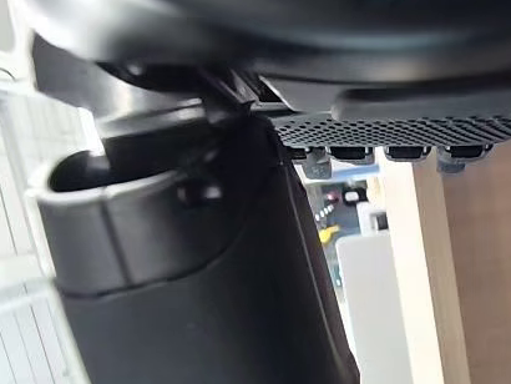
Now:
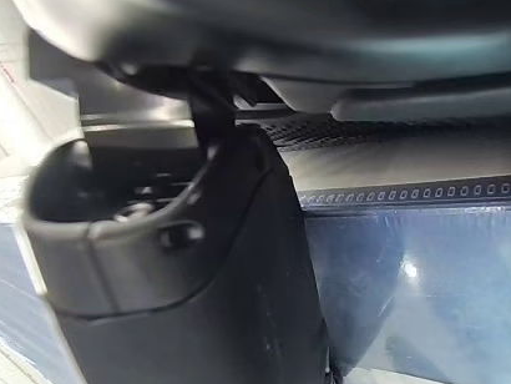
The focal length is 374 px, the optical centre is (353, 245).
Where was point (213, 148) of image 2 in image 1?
on the gripper
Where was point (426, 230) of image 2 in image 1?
out of view
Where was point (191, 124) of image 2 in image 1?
moved
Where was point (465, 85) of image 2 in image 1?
on the gripper
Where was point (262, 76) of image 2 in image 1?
on the gripper
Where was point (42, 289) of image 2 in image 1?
on the gripper
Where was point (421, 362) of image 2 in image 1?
out of view
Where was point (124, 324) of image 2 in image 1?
on the gripper
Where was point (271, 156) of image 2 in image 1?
on the gripper
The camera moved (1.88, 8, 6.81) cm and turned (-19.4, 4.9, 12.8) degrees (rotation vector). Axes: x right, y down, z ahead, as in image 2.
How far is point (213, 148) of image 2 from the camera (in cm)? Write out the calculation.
Match in image 1: it moves with the camera, so can't triangulate
Depth ~ 5.8 cm
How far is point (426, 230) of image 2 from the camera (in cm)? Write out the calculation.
Match in image 1: out of view, so can't triangulate
Depth ~ 8.5 cm
